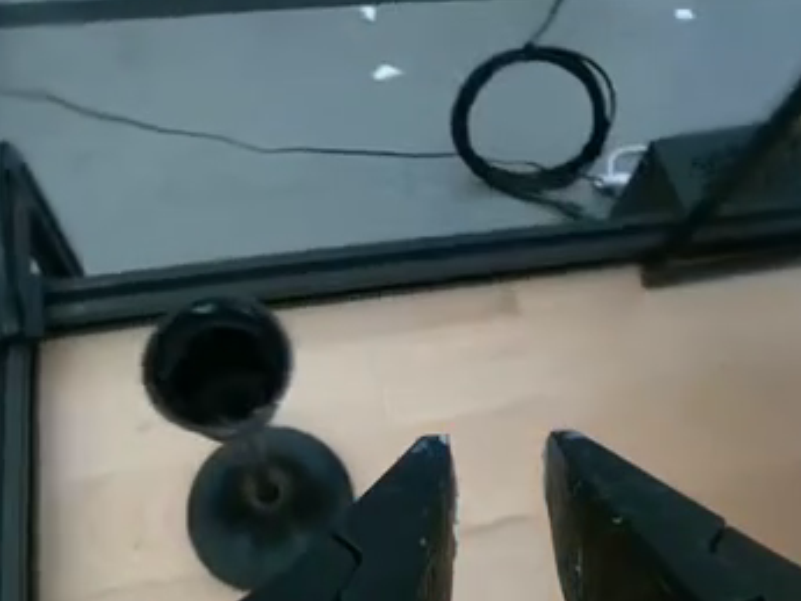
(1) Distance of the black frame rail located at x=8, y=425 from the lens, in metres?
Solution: 0.300 metres
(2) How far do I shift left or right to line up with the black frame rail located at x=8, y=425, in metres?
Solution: left by 0.178 metres
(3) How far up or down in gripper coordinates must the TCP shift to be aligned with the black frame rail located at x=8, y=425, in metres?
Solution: down by 0.084 metres
